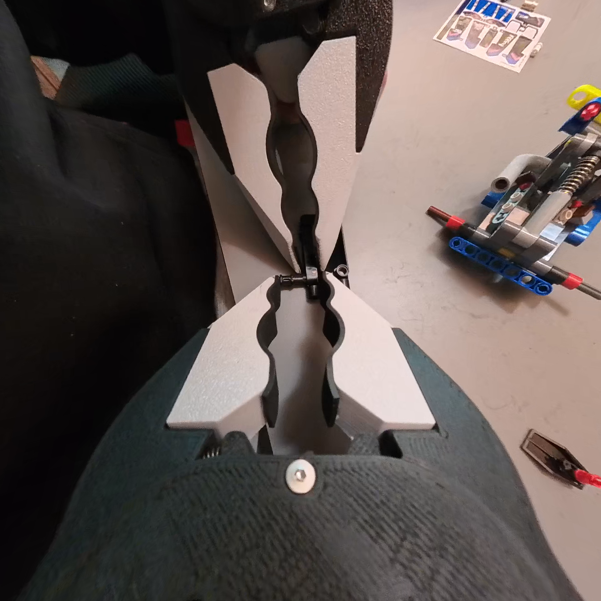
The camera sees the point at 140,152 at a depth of 0.187 m.
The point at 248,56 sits 0.111 m from the camera.
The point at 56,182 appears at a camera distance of 0.115 m.
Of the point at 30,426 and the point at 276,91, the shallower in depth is the point at 30,426.
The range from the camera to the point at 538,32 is 0.226 m.
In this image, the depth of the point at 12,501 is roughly 0.092 m.
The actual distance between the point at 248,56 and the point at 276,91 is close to 0.027 m.
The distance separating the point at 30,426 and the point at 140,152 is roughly 0.183 m.
